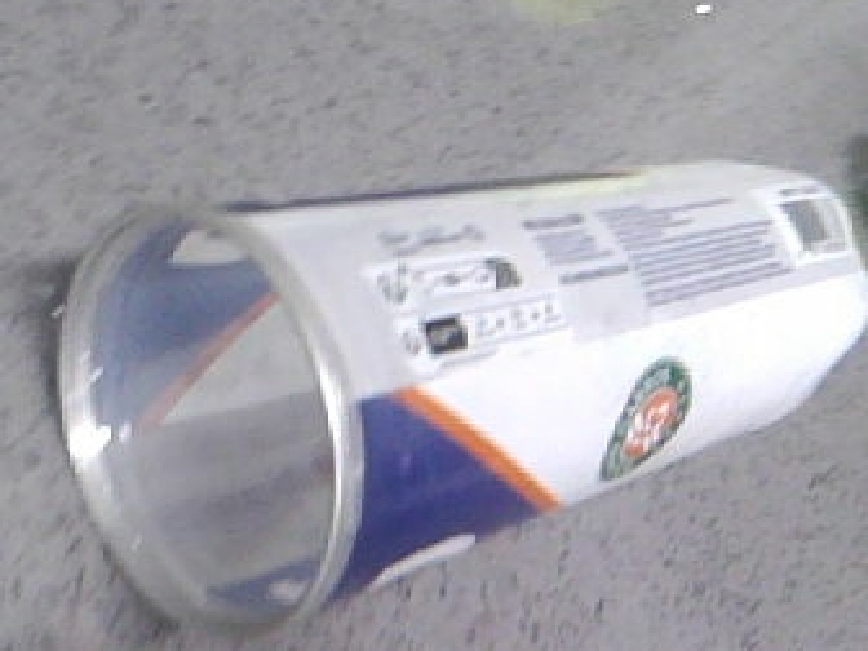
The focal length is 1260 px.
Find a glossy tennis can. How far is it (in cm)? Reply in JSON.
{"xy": [319, 393], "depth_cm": 19.4}
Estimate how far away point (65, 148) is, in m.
0.272
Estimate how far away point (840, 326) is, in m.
0.325
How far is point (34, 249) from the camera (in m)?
0.258
